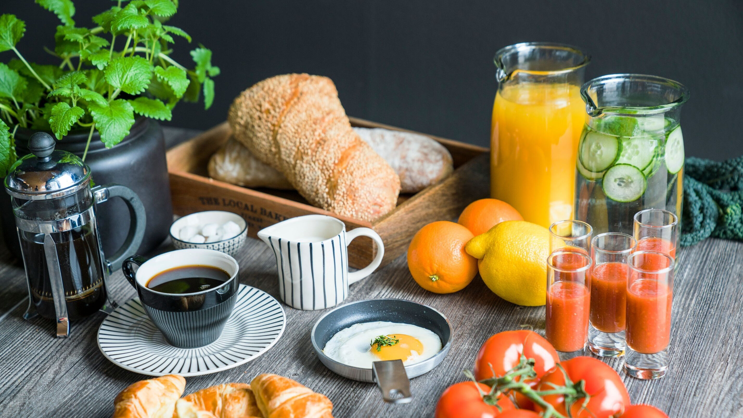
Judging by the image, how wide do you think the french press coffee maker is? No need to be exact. 113 mm.
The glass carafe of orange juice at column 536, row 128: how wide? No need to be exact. 91 mm.
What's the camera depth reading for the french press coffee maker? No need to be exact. 843 mm.
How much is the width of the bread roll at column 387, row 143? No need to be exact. 90 mm.
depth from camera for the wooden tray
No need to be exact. 978 mm.
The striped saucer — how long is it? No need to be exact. 166 mm.
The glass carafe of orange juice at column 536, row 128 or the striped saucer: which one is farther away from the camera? The glass carafe of orange juice.
